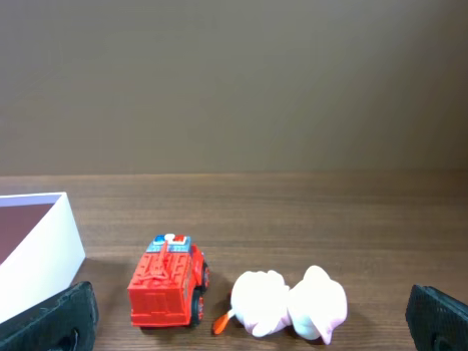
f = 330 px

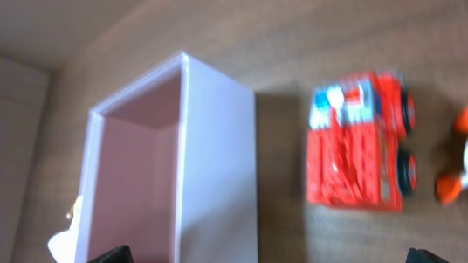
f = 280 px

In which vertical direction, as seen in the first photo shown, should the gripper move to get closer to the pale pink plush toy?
Down.
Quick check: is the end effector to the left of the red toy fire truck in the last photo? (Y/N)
Y.
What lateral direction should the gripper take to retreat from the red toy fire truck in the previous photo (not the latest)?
Right.
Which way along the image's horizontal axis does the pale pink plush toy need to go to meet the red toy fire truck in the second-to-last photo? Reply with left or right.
Left.
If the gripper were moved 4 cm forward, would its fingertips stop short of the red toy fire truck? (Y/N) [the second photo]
Y.
